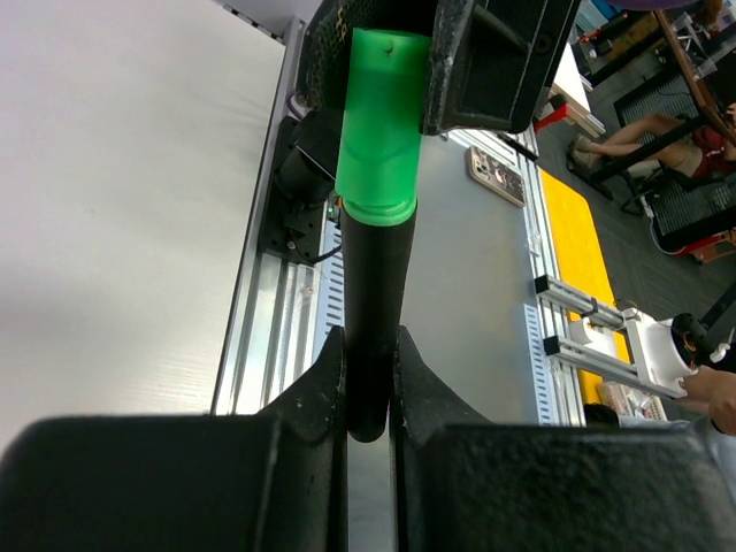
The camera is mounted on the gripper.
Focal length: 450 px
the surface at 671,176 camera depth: 370.8 centimeters
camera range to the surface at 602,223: 344.0 centimeters
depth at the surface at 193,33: 54.3 centimeters
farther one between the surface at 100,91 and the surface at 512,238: The surface at 512,238
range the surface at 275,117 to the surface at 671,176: 412.0 centimeters
